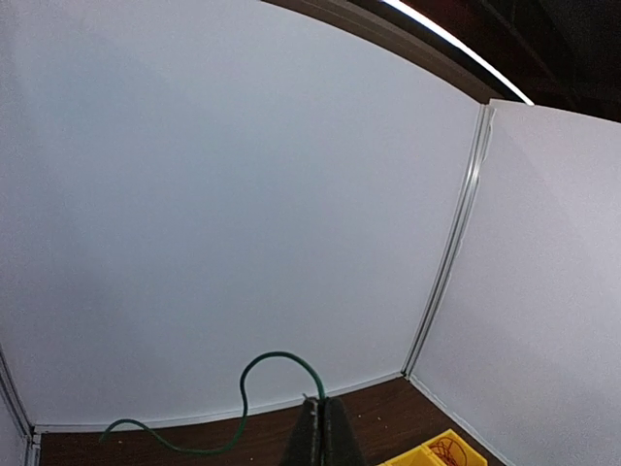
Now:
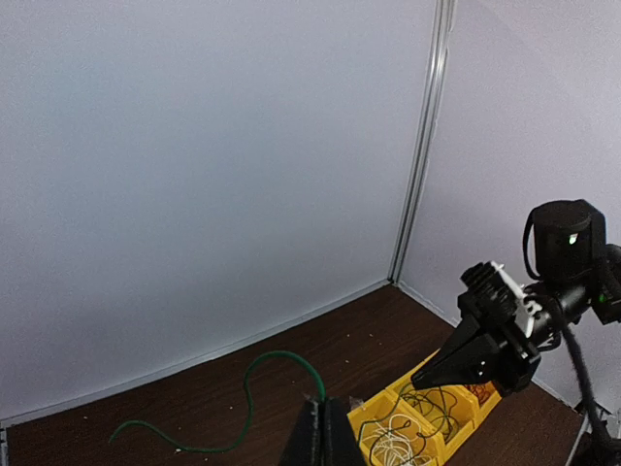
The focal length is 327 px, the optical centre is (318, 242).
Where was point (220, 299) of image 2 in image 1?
[257, 369]
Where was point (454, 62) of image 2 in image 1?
[483, 188]
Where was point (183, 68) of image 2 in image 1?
[263, 182]
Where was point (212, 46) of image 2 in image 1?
[288, 167]
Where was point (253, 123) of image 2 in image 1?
[311, 234]
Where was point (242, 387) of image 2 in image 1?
[262, 444]
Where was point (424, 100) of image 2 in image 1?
[453, 220]
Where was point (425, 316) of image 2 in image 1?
[429, 408]
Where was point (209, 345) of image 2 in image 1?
[238, 404]
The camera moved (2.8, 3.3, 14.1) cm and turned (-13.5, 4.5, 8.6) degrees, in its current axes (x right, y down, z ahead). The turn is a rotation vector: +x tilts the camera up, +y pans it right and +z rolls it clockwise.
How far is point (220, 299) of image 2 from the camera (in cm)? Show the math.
In image 1: (257, 369)
Lens distortion: too large to triangulate
Depth ≈ 66.1 cm
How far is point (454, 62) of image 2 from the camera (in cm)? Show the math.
In image 1: (483, 188)
Lens distortion: too large to triangulate
Depth ≈ 71.1 cm
